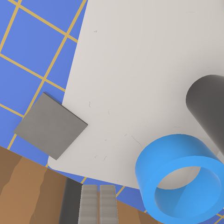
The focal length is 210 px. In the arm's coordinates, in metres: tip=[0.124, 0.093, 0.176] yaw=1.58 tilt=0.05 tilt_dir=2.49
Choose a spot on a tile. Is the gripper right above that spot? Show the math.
Tile: at (50, 126)
Going straight down, the gripper lands at: (95, 98)
Error right in the image ≈ -0.054 m
Error up in the image ≈ -0.036 m
Image right, in the arm's axes = (cos(yaw), sin(yaw)) = (cos(1.58), sin(1.58)) = (-0.009, 1.000)
Image up, in the arm's axes = (-sin(yaw), cos(yaw)) = (-1.000, -0.009)
Move = error right × image right + error up × image up = -0.054 × (-0.009, 1.000) + (-0.036) × (-1.000, -0.009) = (0.036, -0.054) m
Goal = tip + move = (0.124, 0.093) + (0.036, -0.054) = (0.160, 0.039) m
Length of the move = √(0.036² + (-0.054)²) = 0.065 m
Lined up (within 0.02 m)? 0.065 ≥ 0.02, so no
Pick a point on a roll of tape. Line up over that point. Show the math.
Roll of tape: at (189, 196)
Going straight down, the gripper lands at: (95, 98)
Error right in the image ≈ 0.125 m
Error up in the image ≈ -0.132 m
Image right, in the arm's axes = (cos(yaw), sin(yaw)) = (cos(1.58), sin(1.58)) = (-0.009, 1.000)
Image up, in the arm's axes = (-sin(yaw), cos(yaw)) = (-1.000, -0.009)
Move = error right × image right + error up × image up = 0.125 × (-0.009, 1.000) + (-0.132) × (-1.000, -0.009) = (0.131, 0.126) m
Goal = tip + move = (0.124, 0.093) + (0.131, 0.126) = (0.255, 0.219) m
Length of the move = √(0.131² + 0.126²) = 0.182 m
Already lined up (within 0.02 m)? 0.182 ≥ 0.02, so no
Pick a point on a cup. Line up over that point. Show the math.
Cup: at (221, 116)
Going straight down, the gripper lands at: (95, 98)
Error right in the image ≈ 0.100 m
Error up in the image ≈ 0.012 m, ignoring height (the point only appears below the landing spot because of the viewpoint)
Image right, in the arm's axes = (cos(yaw), sin(yaw)) = (cos(1.58), sin(1.58)) = (-0.009, 1.000)
Image up, in the arm's axes = (-sin(yaw), cos(yaw)) = (-1.000, -0.009)
Move = error right × image right + error up × image up = 0.100 × (-0.009, 1.000) + 0.012 × (-1.000, -0.009) = (-0.013, 0.100) m
Goal = tip + move = (0.124, 0.093) + (-0.013, 0.100) = (0.111, 0.193) m
Length of the move = √((-0.013)² + 0.100²) = 0.101 m
Already lined up (within 0.02 m)? 0.101 ≥ 0.02, so no
